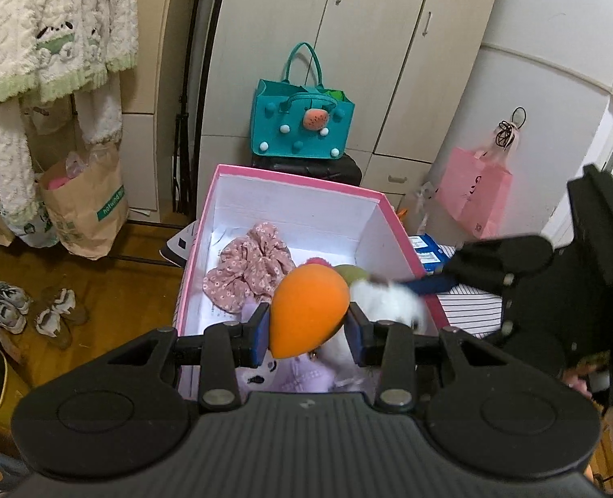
Which one's further back, the brown paper bag at <85, 208> or the pink paper bag at <474, 196>?
Answer: the pink paper bag
Is the orange egg-shaped soft toy at <308, 309> or the open pink box at <302, 182> the nearer one?
Answer: the orange egg-shaped soft toy
the camera and the floral pink cloth at <249, 269> less than 500 millimeters apart? Return a boolean.
Answer: true
How far off is the teal felt bag at <302, 123> from whoever took this picture? Use mm.
Answer: approximately 809 millimeters
